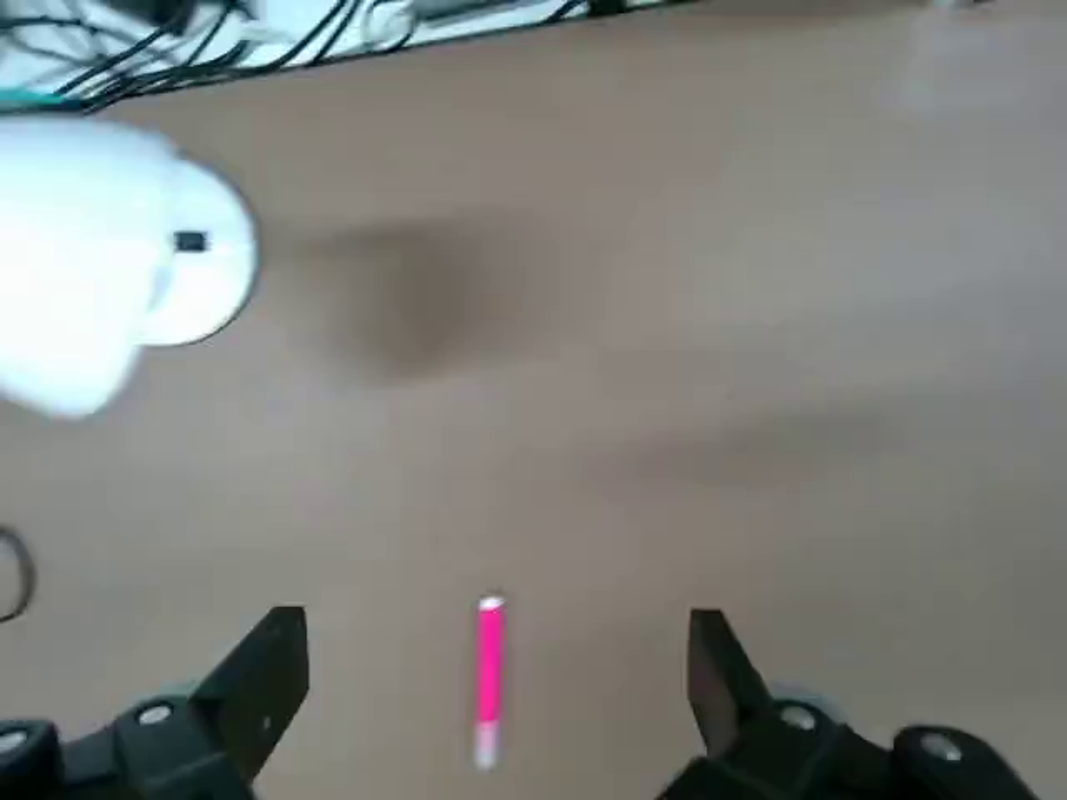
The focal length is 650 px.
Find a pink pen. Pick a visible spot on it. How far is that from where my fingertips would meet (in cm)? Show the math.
Where the fingertips would meet: pixel (502, 619), depth ≈ 15.6 cm
Pink pen: pixel (489, 675), depth ≈ 49.9 cm
Forward = object depth − fingertip depth = 49.9 − 15.6 = 34.3 cm
Right of the fingertips ≈ -2.8 cm
Down from the fingertips ≈ 15.6 cm
Distance = √(forward² + right² + down²) = √(34.3² + (-2.8)² + 15.6²) = 37.8 cm
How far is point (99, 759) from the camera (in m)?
0.094
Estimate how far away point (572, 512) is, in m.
0.501
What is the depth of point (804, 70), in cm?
48.3
